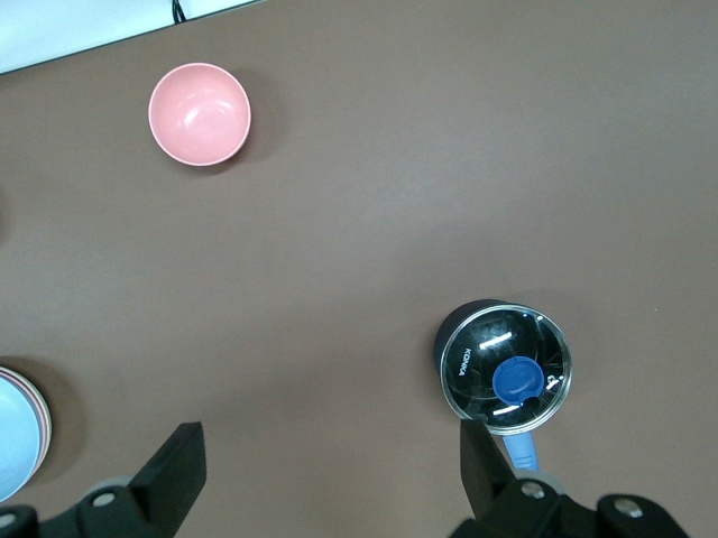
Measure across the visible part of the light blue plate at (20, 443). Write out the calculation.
Real span ≈ 13.5 cm
Edge pixels: (20, 390), (20, 488)
Span in the image = 488 - 390 = 98 px
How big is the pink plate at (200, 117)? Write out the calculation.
Real span ≈ 13.5 cm
Edge pixels: (199, 63), (199, 165)
Span in the image = 165 - 63 = 102 px
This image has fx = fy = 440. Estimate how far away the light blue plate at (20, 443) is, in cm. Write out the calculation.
Distance = focal length × real span / span in the image = 440 × 13.5 / 98 = 60.6 cm
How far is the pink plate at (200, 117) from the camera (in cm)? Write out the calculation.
Distance = focal length × real span / span in the image = 440 × 13.5 / 102 = 58.2 cm
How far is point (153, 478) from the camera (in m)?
0.114
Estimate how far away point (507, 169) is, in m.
0.626
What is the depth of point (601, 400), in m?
0.650
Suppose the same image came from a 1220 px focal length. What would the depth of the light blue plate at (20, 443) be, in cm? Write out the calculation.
Distance = focal length × real span / span in the image = 1220 × 13.5 / 98 = 168.1 cm
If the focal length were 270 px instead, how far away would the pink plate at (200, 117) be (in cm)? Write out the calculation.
Distance = focal length × real span / span in the image = 270 × 13.5 / 102 = 35.7 cm
